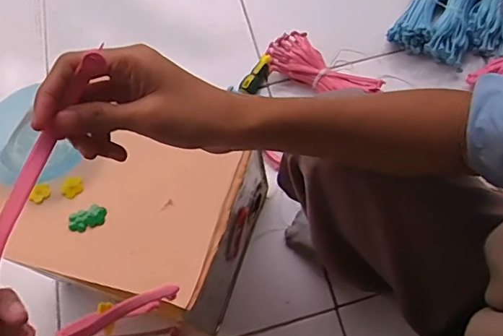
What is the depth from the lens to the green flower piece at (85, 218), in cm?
53.0
